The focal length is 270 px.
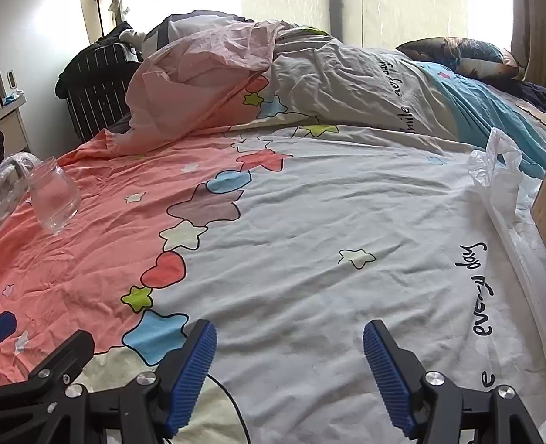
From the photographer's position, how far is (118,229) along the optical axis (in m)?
0.300

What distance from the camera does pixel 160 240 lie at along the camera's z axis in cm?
28.0

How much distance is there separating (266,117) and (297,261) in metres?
0.349

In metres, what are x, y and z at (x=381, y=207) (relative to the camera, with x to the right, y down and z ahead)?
(0.122, -0.019, 0.287)

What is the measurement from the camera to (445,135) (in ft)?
1.429

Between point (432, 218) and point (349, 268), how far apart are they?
0.426ft

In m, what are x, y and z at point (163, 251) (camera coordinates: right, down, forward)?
(-0.116, 0.029, 0.265)

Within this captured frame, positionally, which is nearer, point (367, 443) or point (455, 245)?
point (367, 443)

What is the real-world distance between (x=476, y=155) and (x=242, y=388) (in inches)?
14.15

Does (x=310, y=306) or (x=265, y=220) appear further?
(x=265, y=220)

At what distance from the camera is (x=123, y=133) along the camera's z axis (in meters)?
0.626

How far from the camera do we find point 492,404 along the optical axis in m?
0.047

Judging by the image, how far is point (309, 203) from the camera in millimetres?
303

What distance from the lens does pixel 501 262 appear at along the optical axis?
0.204 meters

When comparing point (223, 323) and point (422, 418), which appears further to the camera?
point (223, 323)

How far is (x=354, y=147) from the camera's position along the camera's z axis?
413mm

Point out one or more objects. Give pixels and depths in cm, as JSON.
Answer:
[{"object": "white plastic bag", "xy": [502, 177], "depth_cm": 25.0}]

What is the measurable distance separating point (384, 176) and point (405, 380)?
0.304 meters
